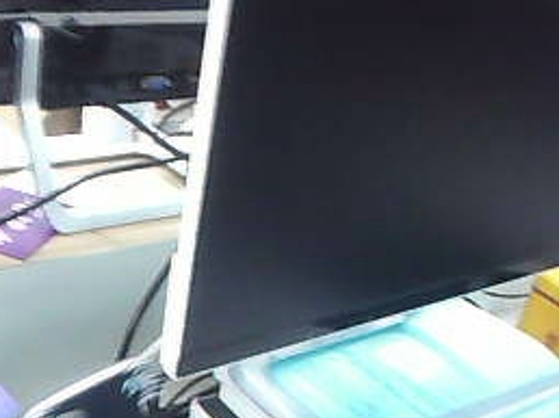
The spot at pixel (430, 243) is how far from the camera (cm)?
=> 65.8 cm
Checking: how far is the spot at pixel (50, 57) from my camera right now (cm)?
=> 84.2 cm
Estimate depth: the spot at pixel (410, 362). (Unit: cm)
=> 77.9 cm
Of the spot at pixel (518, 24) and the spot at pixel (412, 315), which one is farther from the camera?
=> The spot at pixel (412, 315)
